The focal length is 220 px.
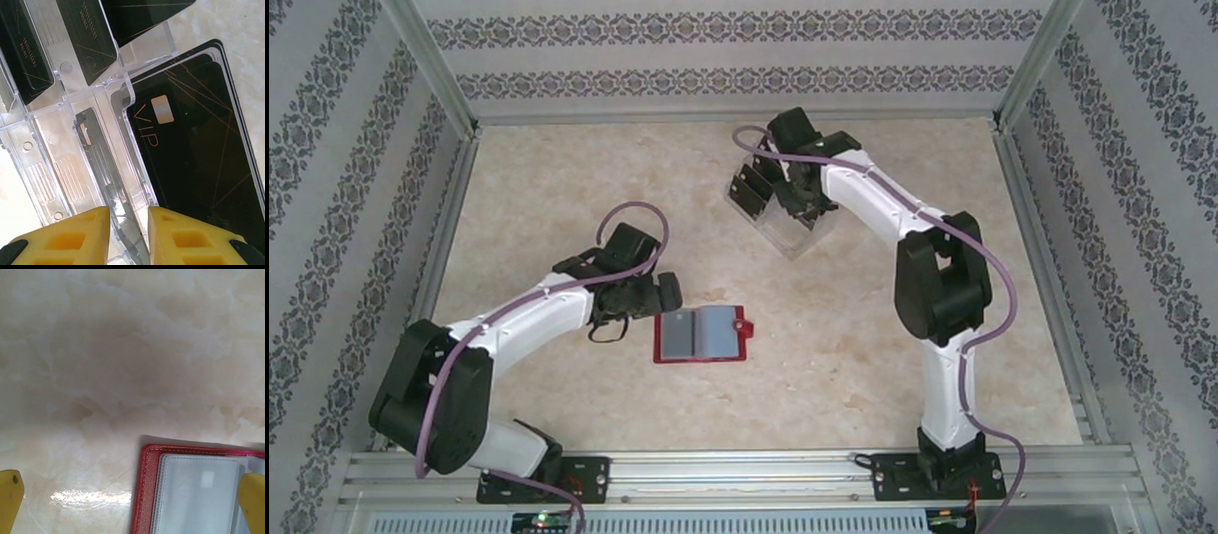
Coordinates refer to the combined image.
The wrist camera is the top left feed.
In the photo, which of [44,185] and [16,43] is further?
[44,185]

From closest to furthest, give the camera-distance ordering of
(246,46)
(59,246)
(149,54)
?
(59,246) < (149,54) < (246,46)

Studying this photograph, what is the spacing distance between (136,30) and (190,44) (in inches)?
4.48

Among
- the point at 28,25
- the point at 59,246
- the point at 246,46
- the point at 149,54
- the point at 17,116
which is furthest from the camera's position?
the point at 246,46

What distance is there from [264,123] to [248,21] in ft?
0.318

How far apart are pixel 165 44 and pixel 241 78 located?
80 mm

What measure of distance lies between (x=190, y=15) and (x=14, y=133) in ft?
0.575

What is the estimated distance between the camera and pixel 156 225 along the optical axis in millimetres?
73

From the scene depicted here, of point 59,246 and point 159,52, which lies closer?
point 59,246

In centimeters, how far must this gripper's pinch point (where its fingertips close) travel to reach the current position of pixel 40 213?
11.0

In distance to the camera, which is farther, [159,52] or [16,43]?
[159,52]

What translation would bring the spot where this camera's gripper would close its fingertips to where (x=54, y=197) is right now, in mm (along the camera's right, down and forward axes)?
(-61, 16, 78)

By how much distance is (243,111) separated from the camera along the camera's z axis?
207 millimetres

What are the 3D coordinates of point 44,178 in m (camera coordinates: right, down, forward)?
(-0.069, 0.036, 0.169)

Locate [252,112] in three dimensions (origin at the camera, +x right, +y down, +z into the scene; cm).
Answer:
(11.5, -1.9, 21.0)

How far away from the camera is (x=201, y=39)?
0.194m

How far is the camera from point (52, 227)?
71 millimetres

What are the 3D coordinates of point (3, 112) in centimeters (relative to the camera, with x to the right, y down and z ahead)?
(-9.7, -1.5, 16.0)

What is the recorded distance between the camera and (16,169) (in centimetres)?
16.5

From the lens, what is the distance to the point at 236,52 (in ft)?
0.662

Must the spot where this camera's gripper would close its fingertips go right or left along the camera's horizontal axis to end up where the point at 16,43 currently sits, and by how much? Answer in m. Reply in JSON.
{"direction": "left", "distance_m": 0.055}

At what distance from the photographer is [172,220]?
7.6cm

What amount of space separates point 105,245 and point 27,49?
94 millimetres

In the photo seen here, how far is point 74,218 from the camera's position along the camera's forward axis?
77 mm

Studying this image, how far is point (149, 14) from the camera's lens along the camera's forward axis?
88 millimetres

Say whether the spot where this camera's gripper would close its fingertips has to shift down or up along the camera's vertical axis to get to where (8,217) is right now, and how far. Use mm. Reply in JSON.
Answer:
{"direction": "down", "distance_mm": 30}
